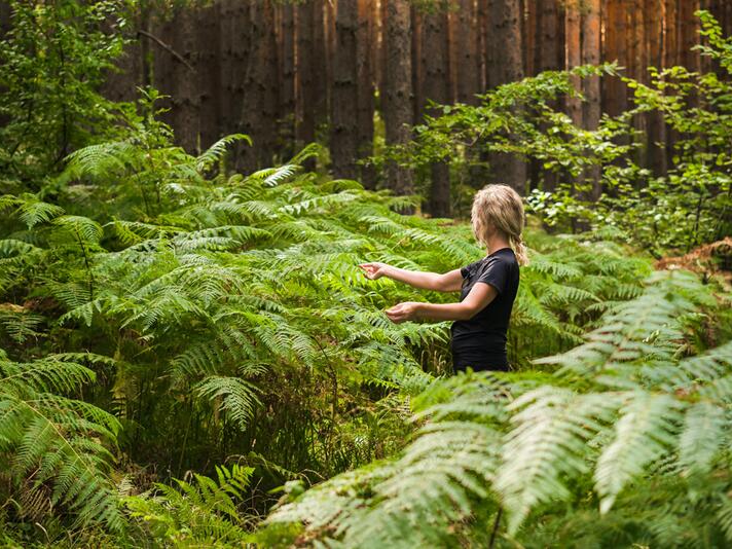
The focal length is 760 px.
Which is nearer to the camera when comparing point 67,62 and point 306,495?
point 306,495

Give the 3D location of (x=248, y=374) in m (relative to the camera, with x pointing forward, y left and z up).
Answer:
(4.23, 0.66, -0.56)

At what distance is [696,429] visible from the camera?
182 centimetres

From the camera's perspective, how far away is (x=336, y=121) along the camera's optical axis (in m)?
13.4

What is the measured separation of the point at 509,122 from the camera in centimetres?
974

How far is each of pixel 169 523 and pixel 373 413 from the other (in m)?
1.60

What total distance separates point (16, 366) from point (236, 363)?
1.17 meters

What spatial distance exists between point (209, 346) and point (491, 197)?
1767 millimetres

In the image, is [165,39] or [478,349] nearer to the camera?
[478,349]

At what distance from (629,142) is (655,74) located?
18.5 metres

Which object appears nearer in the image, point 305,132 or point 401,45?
point 401,45

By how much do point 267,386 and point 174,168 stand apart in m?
3.01

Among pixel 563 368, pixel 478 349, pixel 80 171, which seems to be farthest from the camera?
pixel 80 171

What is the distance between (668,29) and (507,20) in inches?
556

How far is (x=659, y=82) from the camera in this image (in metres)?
8.89

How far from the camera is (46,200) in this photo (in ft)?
22.0

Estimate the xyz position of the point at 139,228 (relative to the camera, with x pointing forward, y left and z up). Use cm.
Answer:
(598, 178, 36)

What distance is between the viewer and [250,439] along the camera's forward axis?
422 centimetres

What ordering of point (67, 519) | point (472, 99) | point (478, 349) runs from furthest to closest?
point (472, 99) > point (478, 349) > point (67, 519)

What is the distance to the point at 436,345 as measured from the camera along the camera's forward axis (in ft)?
20.4

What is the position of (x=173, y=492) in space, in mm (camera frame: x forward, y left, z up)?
(3251, 825, -935)

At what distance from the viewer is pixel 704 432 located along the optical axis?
1.81 m

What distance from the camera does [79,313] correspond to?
13.7 ft
